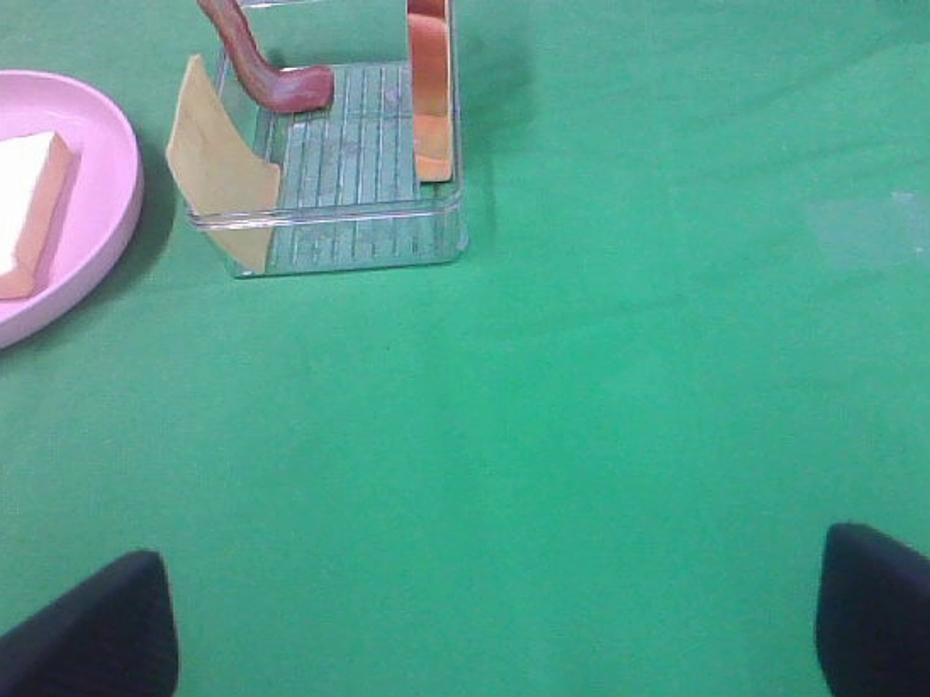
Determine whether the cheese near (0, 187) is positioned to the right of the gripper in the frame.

no

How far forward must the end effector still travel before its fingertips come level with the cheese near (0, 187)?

35.9 centimeters

